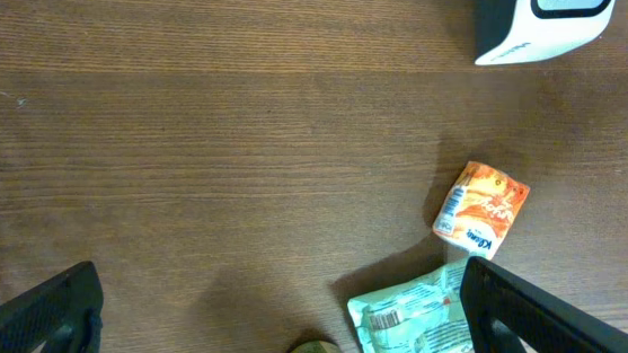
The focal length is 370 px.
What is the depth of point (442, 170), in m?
0.338
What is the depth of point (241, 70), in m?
0.304
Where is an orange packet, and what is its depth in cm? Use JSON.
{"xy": [487, 195], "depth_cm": 31.7}
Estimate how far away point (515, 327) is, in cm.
7.4
